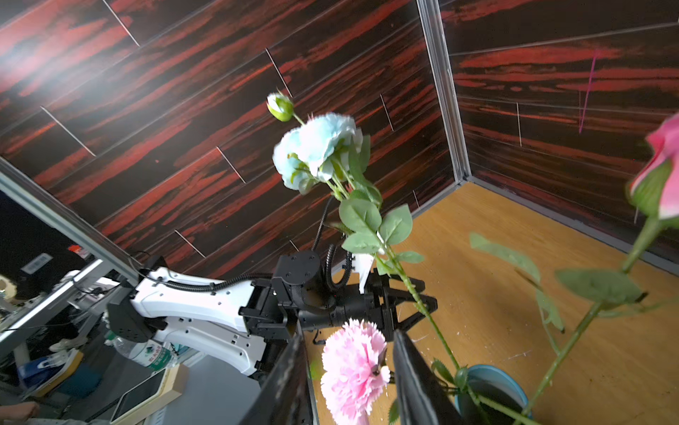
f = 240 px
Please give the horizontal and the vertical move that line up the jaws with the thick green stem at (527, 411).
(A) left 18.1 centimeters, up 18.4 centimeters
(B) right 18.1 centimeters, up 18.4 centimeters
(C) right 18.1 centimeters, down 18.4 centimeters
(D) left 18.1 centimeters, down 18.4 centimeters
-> C
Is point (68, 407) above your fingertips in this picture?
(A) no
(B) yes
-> A
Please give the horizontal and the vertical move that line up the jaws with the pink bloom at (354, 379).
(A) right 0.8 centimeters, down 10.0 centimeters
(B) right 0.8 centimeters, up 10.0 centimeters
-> A
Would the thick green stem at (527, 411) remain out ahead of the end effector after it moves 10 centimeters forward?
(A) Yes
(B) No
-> B
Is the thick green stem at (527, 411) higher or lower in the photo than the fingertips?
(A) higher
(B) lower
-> B
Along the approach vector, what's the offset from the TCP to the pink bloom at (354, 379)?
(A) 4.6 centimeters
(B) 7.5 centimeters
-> A
